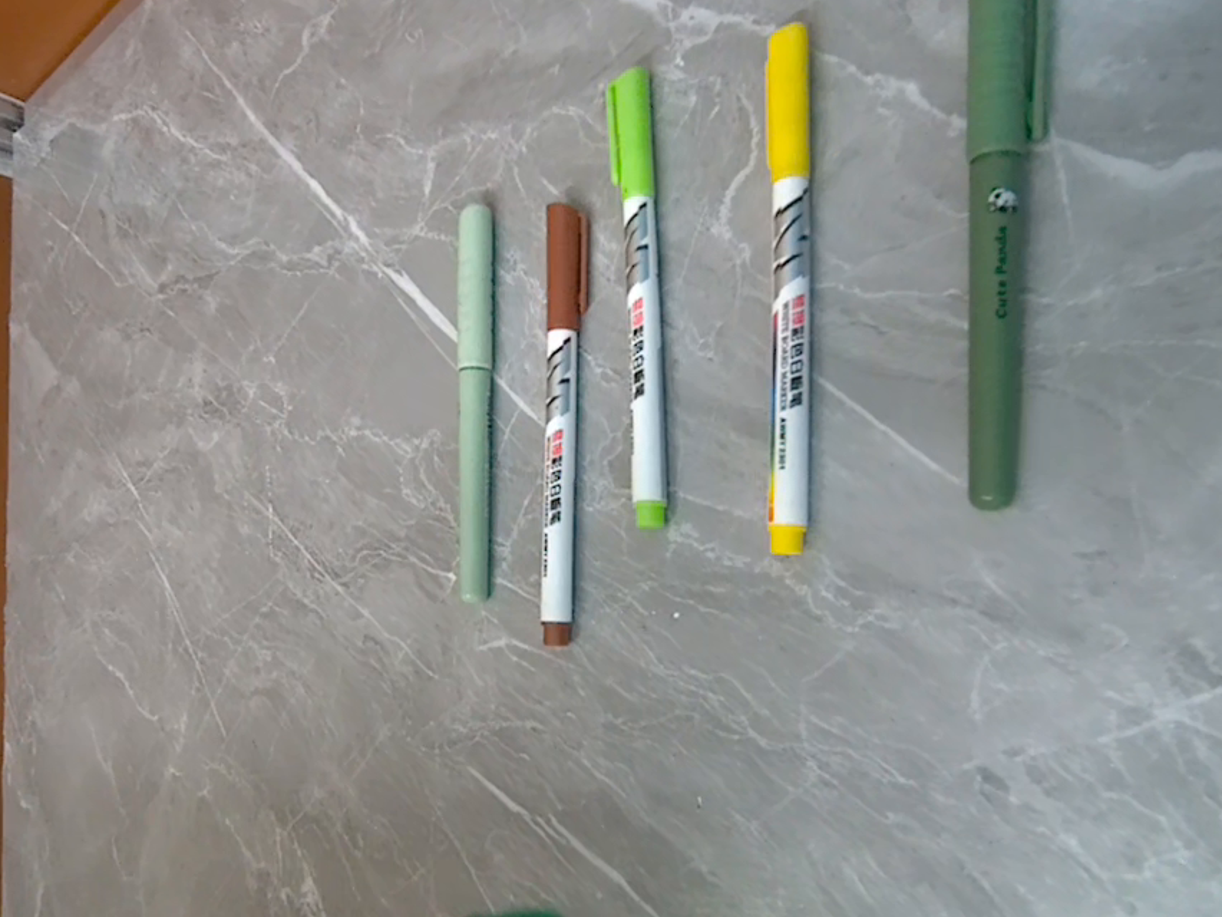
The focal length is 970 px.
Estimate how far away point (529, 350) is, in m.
0.353
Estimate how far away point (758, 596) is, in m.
0.284
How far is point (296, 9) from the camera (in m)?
0.473
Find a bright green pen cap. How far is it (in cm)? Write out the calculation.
Position in the image: (626, 98)
Edges: (627, 71), (633, 196)
Size in pixels = sqrt((633 - 627)**2 + (196 - 71)**2) = 125 px
Actual size ~ 3.9 cm
Depth = focal length * actual size / size in pixels = 970 * 3.9 / 125 = 30.3 cm
